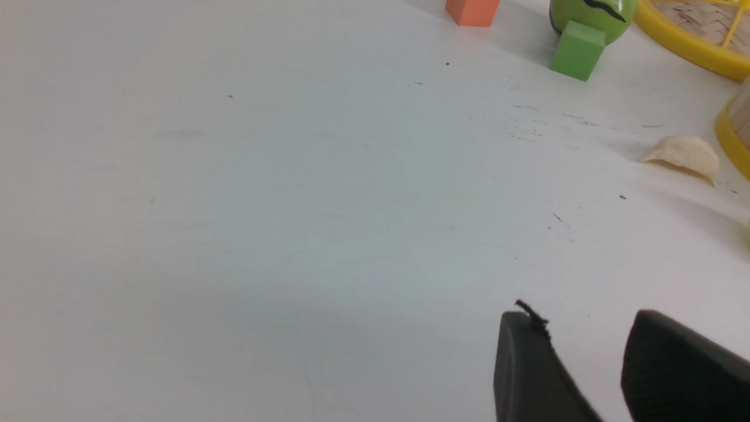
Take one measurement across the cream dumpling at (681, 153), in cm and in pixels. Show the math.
Actual size ~ 5.0 cm
Opposite edges: (655, 145), (719, 167)
Apparent size = sqrt((719 - 655)**2 + (167 - 145)**2) = 68 px
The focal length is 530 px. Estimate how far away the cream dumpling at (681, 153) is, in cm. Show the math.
Depth = focal length * actual size / apparent size = 530 * 5.0 / 68 = 39.0 cm
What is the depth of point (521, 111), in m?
0.418
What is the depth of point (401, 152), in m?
0.348
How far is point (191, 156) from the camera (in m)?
0.305
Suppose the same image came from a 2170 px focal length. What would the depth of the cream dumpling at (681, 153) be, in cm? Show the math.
Depth = focal length * actual size / apparent size = 2170 * 5.0 / 68 = 159.6 cm
